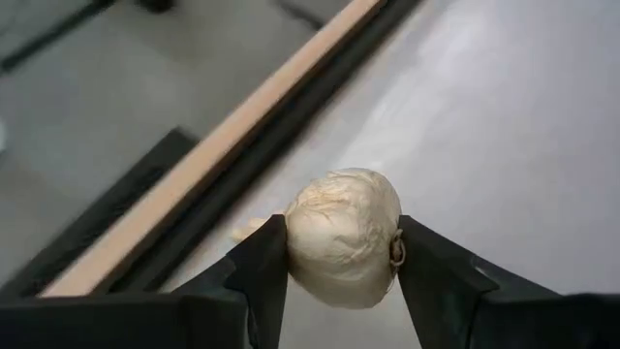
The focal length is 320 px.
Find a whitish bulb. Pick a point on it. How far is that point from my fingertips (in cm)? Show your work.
Where the fingertips would meet: pixel (342, 233), depth ~ 11.0 cm
Whitish bulb: pixel (343, 212), depth ~ 9.6 cm
Ahead = object depth - fingertip depth = 9.6 - 11.0 = -1.4 cm
Right of the fingertips ~ -0.1 cm
Down from the fingertips ~ -0.8 cm
Distance = sqrt(ahead**2 + right**2 + down**2) = sqrt((-1.4)**2 + (-0.1)**2 + (-0.8)**2) = 1.6 cm
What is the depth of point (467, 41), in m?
0.250
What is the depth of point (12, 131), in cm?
107.7
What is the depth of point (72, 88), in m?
1.156
